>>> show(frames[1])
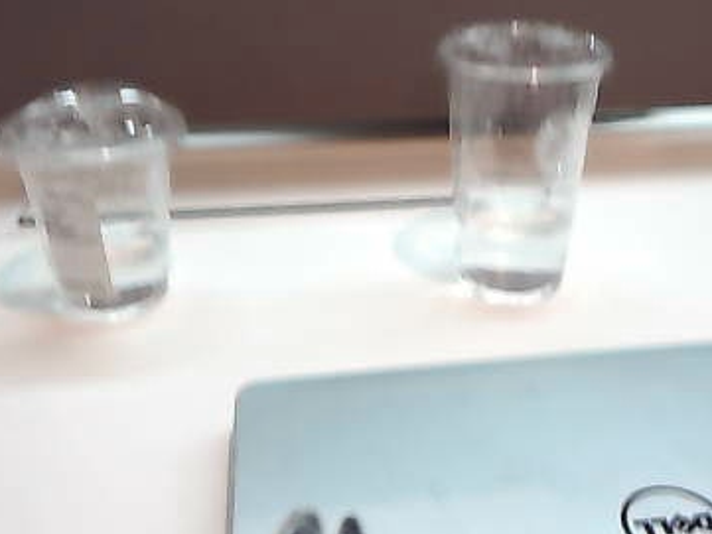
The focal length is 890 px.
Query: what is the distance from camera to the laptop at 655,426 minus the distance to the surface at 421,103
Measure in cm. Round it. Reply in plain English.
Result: Something like -35cm.
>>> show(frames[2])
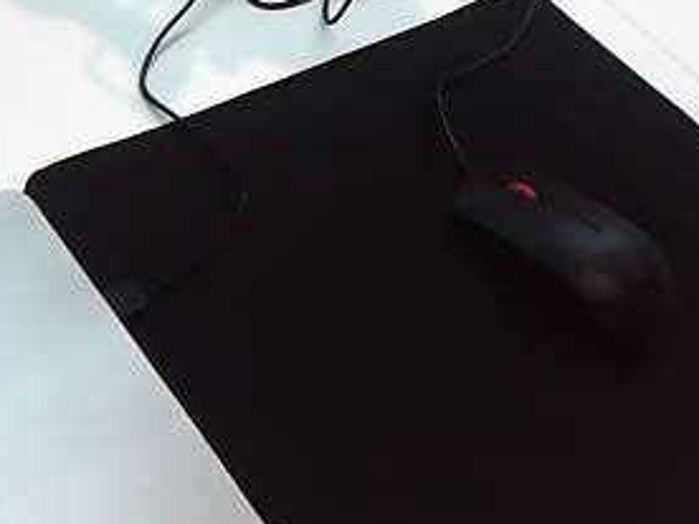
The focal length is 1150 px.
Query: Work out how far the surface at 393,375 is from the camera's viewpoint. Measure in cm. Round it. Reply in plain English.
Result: Looks like 49cm.
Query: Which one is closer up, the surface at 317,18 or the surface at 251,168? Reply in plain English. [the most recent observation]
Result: Should be the surface at 251,168.
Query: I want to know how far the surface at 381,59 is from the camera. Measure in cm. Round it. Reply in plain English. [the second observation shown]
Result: Estimated at 62cm.
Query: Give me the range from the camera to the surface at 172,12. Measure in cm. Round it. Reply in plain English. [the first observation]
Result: 68cm, roughly.
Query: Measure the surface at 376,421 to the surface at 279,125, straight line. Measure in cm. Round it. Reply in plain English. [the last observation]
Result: ~16cm
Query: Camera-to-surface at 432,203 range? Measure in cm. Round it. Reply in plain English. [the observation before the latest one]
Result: About 64cm from the camera.
